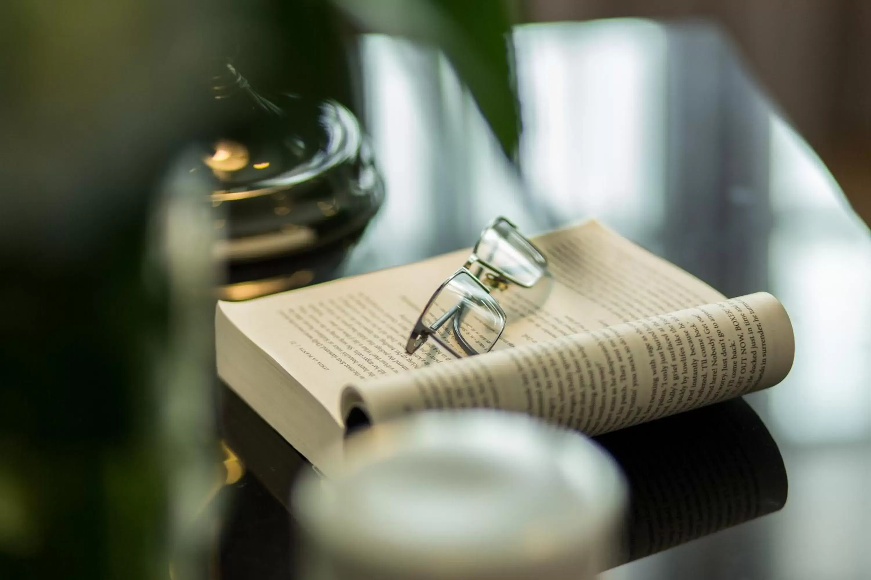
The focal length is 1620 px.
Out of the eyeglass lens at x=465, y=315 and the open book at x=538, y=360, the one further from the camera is the eyeglass lens.
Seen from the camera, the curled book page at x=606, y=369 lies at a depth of 575 mm.
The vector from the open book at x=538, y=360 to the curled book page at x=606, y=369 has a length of 26 mm.
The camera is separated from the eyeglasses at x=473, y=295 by 657 mm.
